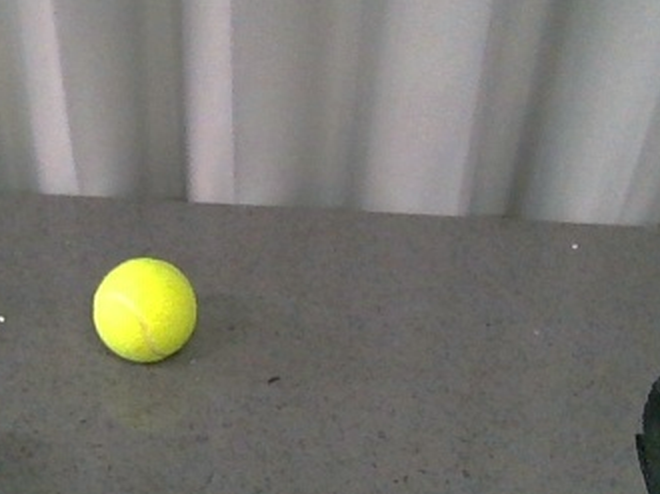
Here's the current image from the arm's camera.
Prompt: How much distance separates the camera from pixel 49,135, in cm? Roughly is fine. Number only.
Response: 67

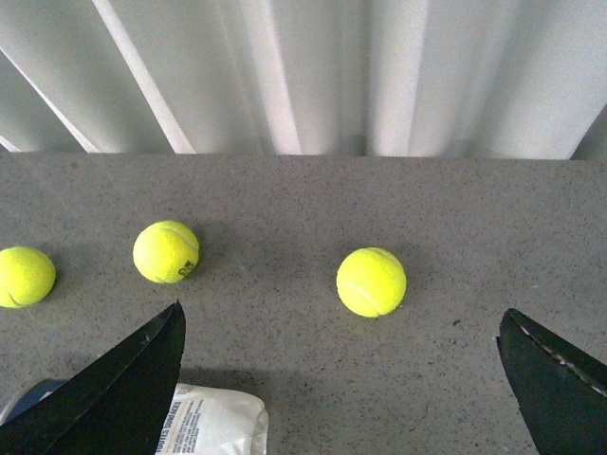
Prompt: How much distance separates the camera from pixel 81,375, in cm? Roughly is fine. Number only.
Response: 7

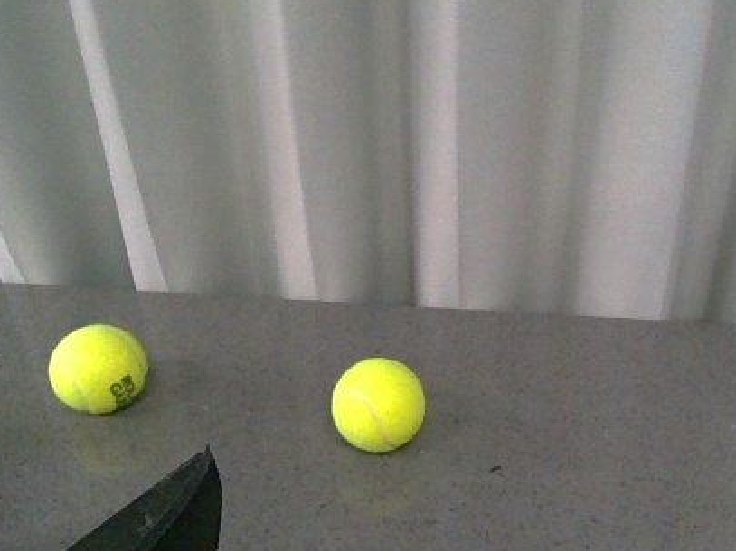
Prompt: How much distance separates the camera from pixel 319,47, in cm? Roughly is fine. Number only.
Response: 62

